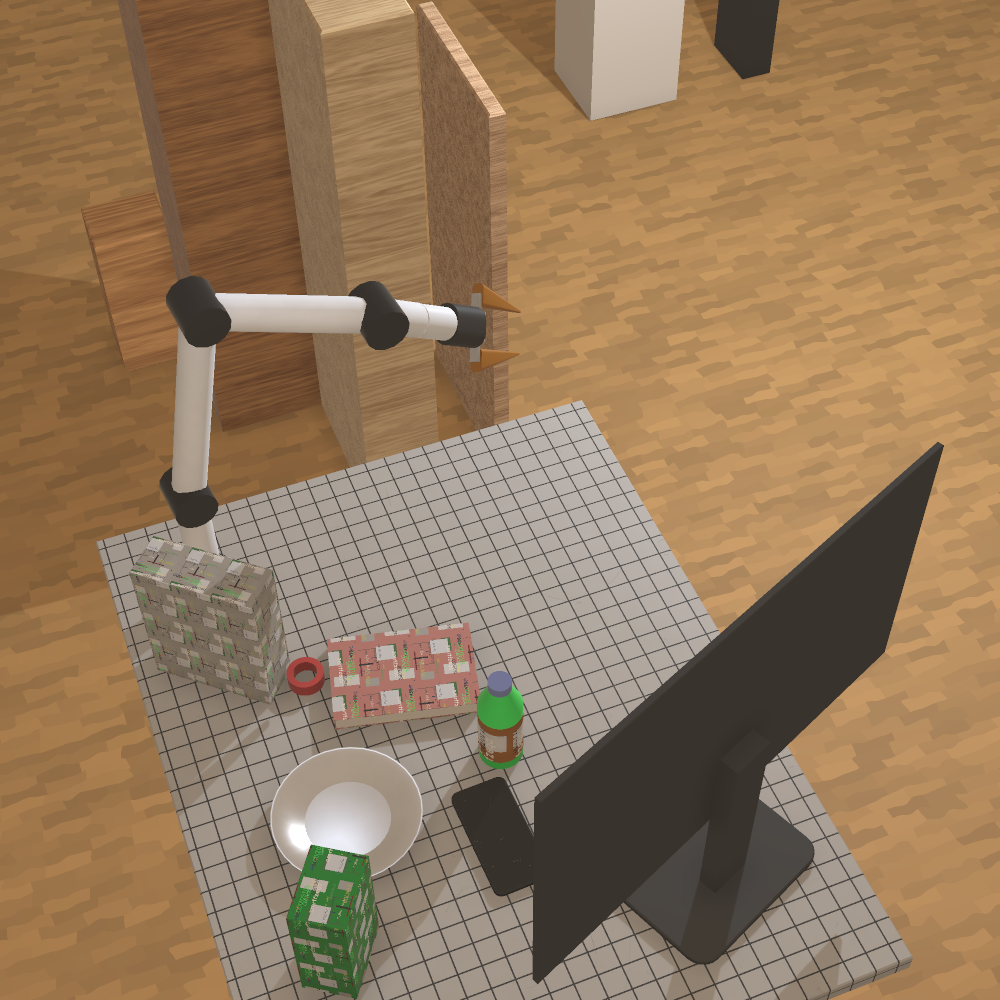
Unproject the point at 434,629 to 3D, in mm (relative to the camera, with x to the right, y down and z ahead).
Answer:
(-88, 173, 2187)

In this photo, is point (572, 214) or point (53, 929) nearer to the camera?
point (53, 929)

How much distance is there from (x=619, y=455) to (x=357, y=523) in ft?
4.406

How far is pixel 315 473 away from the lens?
11.697 feet

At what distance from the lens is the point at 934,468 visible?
173.9 centimetres

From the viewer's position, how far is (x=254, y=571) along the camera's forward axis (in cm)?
201.5

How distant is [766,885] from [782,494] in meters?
1.657

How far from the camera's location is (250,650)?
2052 millimetres

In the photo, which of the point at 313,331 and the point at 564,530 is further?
the point at 564,530

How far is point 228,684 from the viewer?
2.136 meters

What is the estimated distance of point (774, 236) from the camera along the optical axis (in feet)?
13.338

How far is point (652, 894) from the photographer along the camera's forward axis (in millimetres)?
1944

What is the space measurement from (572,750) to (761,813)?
25.0cm

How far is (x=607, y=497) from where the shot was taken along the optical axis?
2.365 m

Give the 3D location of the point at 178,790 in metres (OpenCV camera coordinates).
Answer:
(-0.404, 0.365, 2.055)

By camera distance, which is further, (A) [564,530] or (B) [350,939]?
(A) [564,530]

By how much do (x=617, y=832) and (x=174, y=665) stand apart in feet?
2.474

